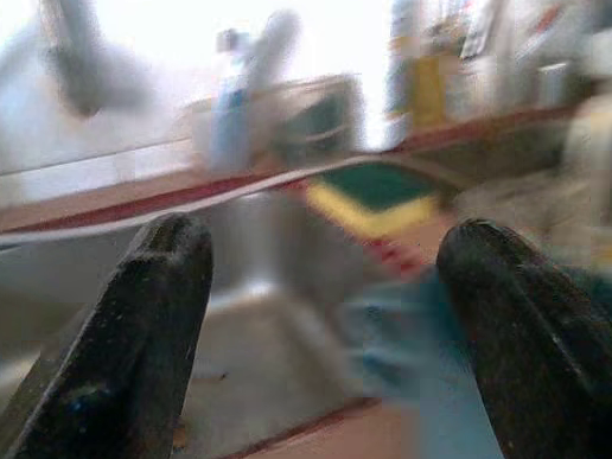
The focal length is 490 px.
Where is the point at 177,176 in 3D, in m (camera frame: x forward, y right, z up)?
(0.550, -0.152, 0.063)

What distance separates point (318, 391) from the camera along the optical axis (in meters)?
0.458

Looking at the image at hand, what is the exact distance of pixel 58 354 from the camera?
0.061 meters

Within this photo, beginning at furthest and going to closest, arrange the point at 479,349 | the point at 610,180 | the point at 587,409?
the point at 610,180
the point at 479,349
the point at 587,409

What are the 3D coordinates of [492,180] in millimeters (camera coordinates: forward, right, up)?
(674, 263, 69)

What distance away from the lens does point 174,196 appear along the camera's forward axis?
50.6 cm

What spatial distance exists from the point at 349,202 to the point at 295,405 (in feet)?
0.640

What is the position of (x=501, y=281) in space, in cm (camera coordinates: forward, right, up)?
(8.0, 3.2, -0.9)

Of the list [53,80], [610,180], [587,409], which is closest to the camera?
[587,409]

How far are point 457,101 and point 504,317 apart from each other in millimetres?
658

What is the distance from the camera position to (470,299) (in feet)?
0.298

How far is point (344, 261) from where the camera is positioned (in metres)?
0.436

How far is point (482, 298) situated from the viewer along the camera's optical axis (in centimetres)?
8.6

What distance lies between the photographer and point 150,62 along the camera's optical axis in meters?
0.505

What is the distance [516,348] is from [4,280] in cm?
48.8

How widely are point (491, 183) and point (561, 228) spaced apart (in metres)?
0.109

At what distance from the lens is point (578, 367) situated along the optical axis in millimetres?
63

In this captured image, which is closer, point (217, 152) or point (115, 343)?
point (115, 343)

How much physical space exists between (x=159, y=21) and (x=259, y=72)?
12.8cm

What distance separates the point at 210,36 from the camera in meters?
0.523

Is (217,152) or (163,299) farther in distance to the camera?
(217,152)

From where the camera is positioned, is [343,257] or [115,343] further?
[343,257]

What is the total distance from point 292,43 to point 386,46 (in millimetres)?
121
